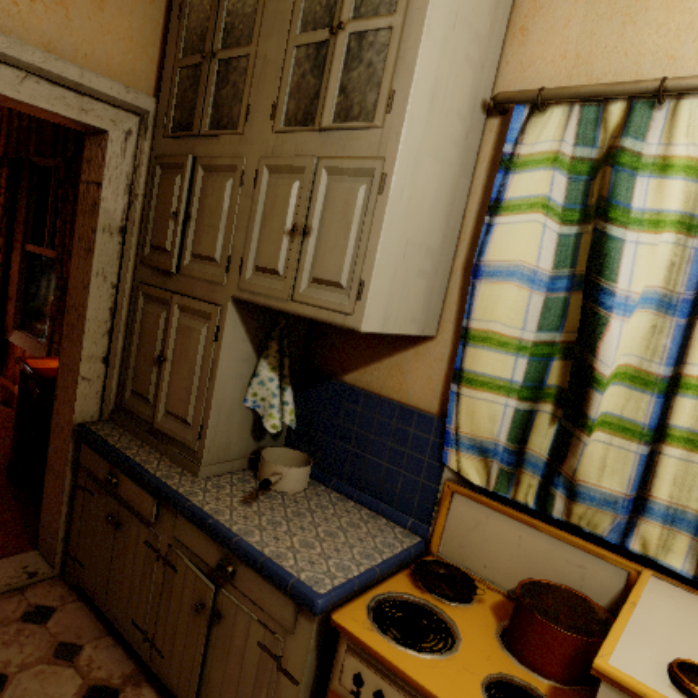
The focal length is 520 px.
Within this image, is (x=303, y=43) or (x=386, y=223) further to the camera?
(x=303, y=43)

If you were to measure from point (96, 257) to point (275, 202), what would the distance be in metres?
0.98

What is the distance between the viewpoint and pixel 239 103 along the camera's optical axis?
6.29ft

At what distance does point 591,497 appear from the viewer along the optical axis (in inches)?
63.0

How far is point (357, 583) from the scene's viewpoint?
1.59 meters

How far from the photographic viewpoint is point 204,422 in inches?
79.3

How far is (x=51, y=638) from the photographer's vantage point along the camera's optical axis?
2052 mm

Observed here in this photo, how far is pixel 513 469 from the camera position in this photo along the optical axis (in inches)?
69.1

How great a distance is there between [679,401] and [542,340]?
0.39m

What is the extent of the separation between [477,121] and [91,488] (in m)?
2.16

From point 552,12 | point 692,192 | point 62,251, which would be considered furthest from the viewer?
point 62,251

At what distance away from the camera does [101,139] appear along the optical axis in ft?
7.11

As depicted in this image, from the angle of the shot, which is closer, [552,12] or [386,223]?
[386,223]

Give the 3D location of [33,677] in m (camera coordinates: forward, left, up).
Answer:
(1.86, 1.20, -1.25)

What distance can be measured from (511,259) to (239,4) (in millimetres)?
1381

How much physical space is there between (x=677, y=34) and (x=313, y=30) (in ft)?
3.48

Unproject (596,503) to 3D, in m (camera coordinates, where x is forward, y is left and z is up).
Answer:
(1.61, -0.71, -0.45)

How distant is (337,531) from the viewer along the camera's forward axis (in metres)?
1.86

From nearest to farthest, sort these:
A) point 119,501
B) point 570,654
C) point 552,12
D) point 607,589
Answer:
point 570,654 → point 607,589 → point 552,12 → point 119,501

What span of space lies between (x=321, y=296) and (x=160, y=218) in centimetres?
95

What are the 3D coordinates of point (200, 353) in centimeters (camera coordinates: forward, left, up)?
(202, 60, -2)

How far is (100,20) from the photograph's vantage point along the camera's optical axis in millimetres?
1999

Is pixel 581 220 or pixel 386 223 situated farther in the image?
pixel 581 220
